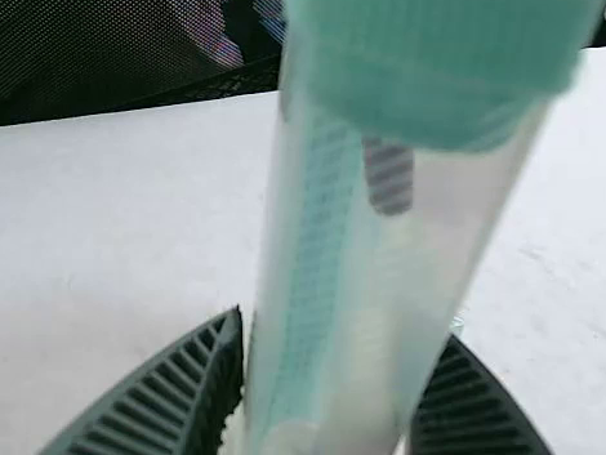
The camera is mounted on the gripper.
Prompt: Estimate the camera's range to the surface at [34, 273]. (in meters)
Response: 0.315 meters

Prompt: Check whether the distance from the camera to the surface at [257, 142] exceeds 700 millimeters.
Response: No

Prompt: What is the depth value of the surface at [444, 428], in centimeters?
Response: 9.4 centimeters

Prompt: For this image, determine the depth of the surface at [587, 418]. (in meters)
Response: 0.252 meters

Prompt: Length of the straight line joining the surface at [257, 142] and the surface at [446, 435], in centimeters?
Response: 33.8 centimeters

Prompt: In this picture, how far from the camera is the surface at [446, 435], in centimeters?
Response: 9.2 centimeters

